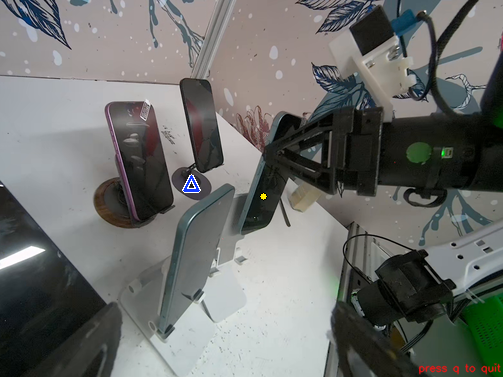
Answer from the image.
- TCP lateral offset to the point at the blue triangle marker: 0.063 m to the left.
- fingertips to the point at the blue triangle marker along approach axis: 0.333 m.
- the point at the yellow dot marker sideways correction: 0.051 m to the right.
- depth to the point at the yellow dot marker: 0.272 m.
